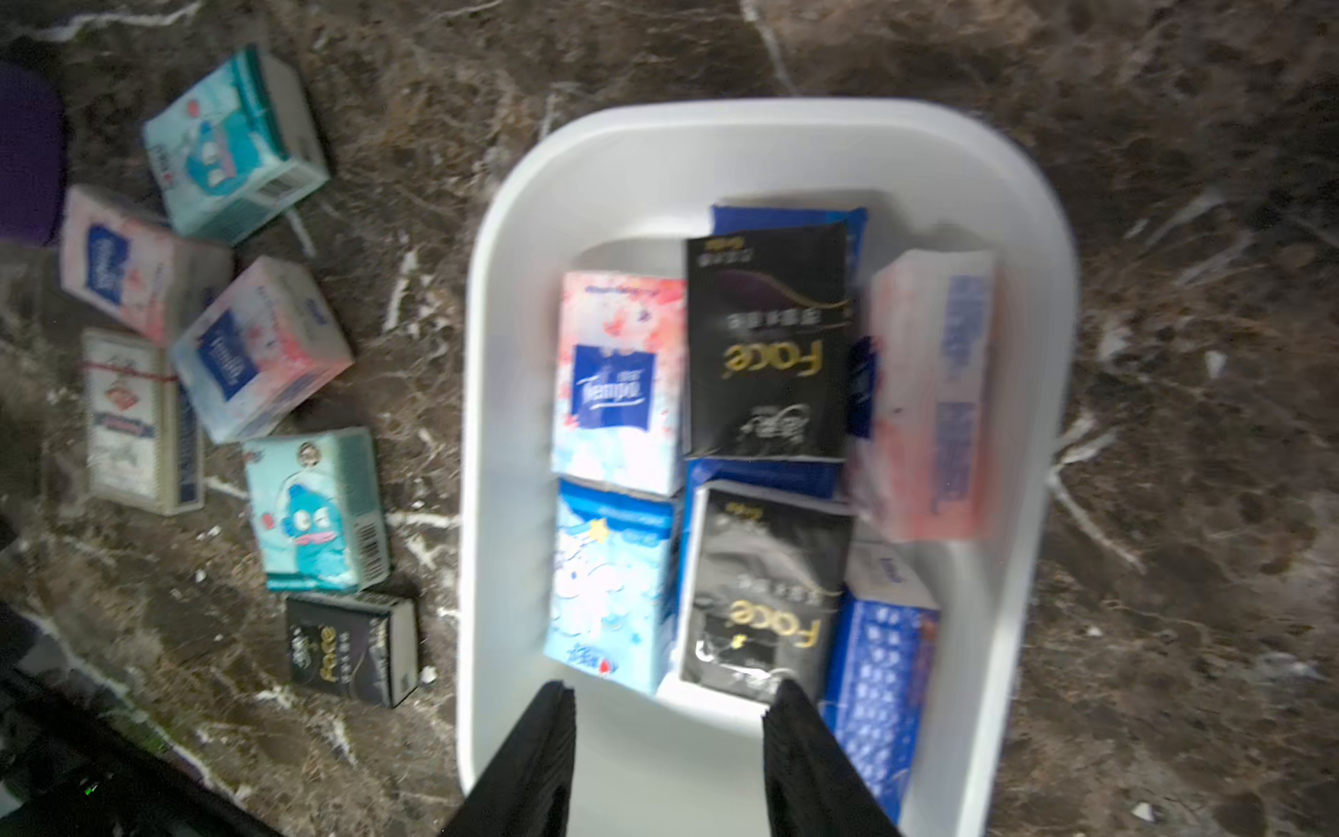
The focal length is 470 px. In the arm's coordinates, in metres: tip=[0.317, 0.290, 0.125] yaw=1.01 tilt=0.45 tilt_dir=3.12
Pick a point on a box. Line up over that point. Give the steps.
Box: at (761, 120)
Spot straight below the gripper: (708, 587)
Offset right in the image: about 0.015 m
Offset up in the image: about 0.123 m
Image right, in the arm's axes = (cos(yaw), sin(yaw)) = (cos(1.01), sin(1.01)) = (0.532, 0.847)
Image up, in the arm's axes = (-sin(yaw), cos(yaw)) = (-0.847, 0.532)
Move = offset right * image right + offset up * image up = 0.015 * (0.532, 0.847) + 0.123 * (-0.847, 0.532) = (-0.096, 0.078) m
New position = tip + move = (0.317, 0.290) + (-0.096, 0.078) = (0.221, 0.368) m
Length of the move = sqrt((-0.096)^2 + 0.078^2) = 0.124 m
Lined up already (within 0.02 m)? 0.124 >= 0.02, so no
